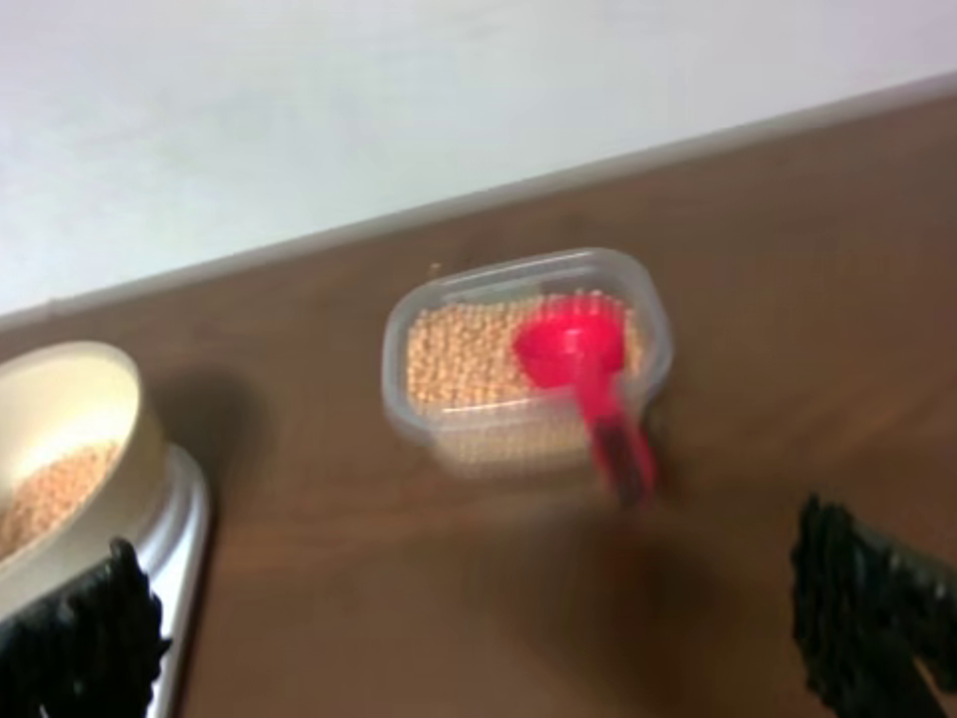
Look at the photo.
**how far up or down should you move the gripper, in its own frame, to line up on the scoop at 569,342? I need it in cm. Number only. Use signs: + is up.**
-7.2

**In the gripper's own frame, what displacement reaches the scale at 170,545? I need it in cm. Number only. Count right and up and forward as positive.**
[-16.4, -18.4, +22.1]

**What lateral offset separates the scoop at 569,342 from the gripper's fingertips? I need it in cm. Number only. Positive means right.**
+6.4

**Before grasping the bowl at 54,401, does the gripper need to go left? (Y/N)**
Y

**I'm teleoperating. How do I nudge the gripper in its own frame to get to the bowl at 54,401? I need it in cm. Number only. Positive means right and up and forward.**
[-26.1, -13.1, +29.6]

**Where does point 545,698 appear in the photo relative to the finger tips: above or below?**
below

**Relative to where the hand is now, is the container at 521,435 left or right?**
right

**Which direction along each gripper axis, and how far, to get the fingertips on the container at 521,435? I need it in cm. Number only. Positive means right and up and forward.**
[+3.8, -11.9, +23.8]

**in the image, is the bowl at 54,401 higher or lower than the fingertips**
higher

